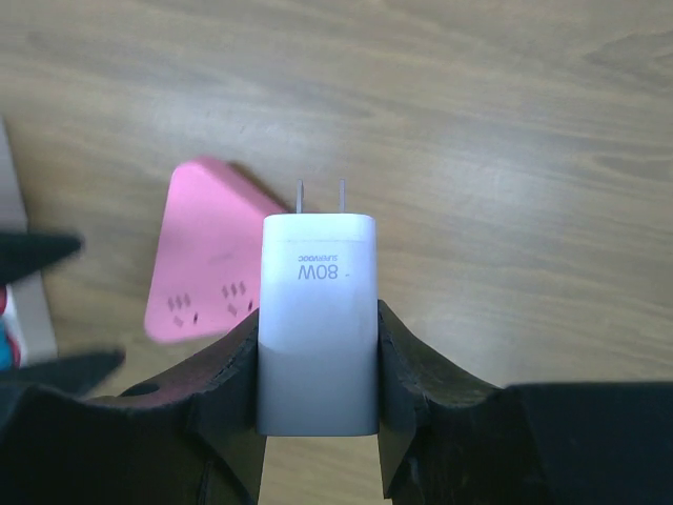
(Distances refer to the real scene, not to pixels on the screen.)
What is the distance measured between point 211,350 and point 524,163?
243 millimetres

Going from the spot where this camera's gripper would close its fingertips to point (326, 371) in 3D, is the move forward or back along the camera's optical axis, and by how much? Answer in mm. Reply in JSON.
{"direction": "back", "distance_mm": 48}

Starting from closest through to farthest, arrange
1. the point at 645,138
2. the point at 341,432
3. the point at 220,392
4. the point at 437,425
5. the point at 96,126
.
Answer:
1. the point at 437,425
2. the point at 220,392
3. the point at 341,432
4. the point at 645,138
5. the point at 96,126

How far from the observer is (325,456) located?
329 millimetres

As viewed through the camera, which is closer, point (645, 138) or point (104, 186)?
point (645, 138)

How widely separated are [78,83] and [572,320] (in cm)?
39.1

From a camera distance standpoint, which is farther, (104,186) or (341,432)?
(104,186)

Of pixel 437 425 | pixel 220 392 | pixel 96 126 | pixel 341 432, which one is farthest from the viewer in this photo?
pixel 96 126

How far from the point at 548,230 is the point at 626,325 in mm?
85

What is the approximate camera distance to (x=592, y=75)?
0.255 metres

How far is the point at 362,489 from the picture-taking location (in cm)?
33.0

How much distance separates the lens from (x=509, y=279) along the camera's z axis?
0.934 ft

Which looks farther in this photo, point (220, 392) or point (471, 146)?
point (471, 146)

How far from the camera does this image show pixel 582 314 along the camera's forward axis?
0.282 m

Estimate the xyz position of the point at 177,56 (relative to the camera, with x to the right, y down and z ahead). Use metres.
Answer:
(-0.112, -0.139, 0.287)

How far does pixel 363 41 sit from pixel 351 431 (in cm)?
25.0

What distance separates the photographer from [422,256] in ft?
0.951

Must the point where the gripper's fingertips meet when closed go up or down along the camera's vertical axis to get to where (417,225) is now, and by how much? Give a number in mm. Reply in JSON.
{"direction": "up", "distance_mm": 40}

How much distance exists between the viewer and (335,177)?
28.8 cm

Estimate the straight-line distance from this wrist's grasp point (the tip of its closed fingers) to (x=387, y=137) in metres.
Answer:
0.167

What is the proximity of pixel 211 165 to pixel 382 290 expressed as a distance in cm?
14.3

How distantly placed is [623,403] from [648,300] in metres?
0.304

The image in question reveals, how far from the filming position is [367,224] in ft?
0.361

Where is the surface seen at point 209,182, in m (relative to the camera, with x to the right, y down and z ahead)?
(-0.078, -0.045, 0.252)

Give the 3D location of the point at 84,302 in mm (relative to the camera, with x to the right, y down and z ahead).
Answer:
(-205, 38, 333)

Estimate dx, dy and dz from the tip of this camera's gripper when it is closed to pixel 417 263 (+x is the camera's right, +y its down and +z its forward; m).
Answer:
(0.061, -0.014, 0.142)

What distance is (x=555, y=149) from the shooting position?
0.872ft
